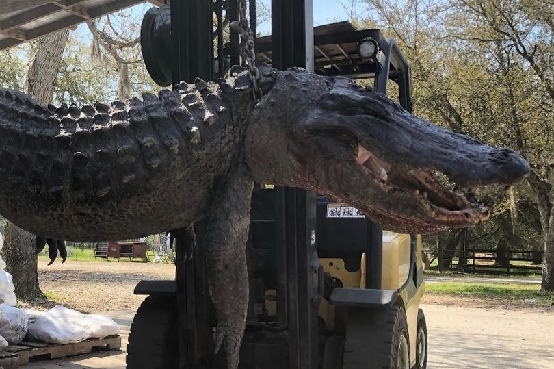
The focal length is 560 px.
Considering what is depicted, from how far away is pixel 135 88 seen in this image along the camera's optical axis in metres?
16.7

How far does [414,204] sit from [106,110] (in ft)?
3.58

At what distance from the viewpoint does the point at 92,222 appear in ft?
6.29

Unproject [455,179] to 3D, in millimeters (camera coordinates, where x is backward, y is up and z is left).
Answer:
(-1626, 16, -514)

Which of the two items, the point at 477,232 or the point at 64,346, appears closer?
the point at 64,346

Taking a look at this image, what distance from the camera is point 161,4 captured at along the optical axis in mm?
4242

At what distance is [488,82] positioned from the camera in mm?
15117

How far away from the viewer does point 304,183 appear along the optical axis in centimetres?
199

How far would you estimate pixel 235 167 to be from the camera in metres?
2.02

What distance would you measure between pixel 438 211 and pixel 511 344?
6.62m

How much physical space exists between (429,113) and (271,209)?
528 inches

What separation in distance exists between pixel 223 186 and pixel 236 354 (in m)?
0.60

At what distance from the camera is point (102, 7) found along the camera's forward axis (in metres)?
4.24

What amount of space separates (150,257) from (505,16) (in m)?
19.5

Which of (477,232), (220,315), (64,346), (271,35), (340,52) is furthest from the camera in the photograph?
(477,232)

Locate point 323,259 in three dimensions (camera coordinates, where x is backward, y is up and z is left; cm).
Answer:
(-422, -56, -35)

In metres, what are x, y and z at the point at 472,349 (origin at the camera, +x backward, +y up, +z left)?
(-6.98, -2.04, -2.42)

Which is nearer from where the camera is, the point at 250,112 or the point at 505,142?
the point at 250,112

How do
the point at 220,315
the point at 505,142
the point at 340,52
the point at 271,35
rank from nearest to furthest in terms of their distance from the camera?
the point at 220,315 → the point at 271,35 → the point at 340,52 → the point at 505,142

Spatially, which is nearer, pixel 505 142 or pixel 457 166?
pixel 457 166

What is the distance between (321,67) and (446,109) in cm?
1212

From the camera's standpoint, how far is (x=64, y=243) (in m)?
2.30

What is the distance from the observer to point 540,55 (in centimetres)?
1451
